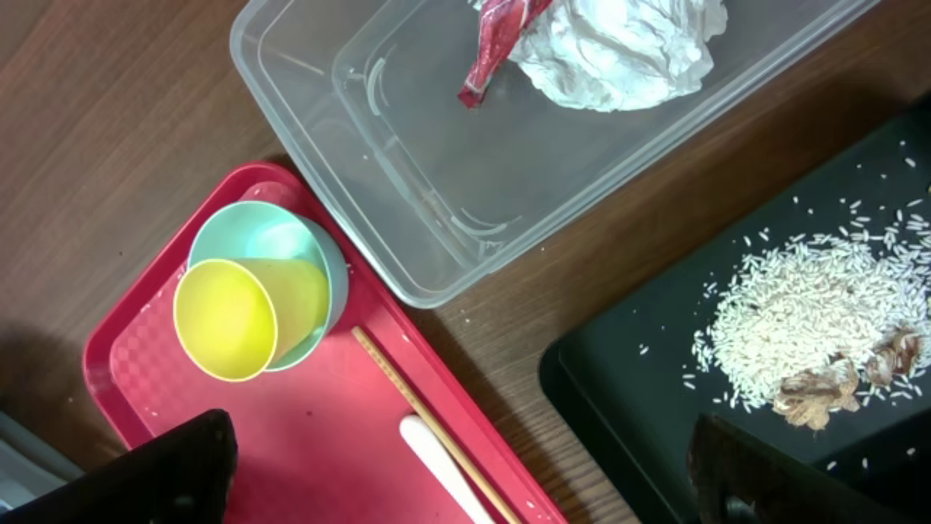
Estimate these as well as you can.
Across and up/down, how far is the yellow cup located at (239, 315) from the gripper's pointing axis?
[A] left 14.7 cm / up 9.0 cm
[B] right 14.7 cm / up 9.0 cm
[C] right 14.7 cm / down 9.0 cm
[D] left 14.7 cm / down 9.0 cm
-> [D] left 14.7 cm / down 9.0 cm
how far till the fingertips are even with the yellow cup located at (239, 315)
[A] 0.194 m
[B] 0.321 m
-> [A] 0.194 m
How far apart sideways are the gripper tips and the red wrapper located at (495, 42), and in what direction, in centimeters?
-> Right 1.9 cm
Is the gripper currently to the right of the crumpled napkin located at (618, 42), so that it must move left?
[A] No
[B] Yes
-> [A] No
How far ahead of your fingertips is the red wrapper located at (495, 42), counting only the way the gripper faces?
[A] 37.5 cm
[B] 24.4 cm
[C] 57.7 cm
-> [B] 24.4 cm
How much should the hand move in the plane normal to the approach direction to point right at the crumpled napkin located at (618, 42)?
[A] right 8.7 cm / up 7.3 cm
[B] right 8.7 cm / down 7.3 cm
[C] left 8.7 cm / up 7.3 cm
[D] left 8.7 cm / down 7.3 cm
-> [A] right 8.7 cm / up 7.3 cm
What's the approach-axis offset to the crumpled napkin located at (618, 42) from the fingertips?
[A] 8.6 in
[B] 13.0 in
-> [A] 8.6 in
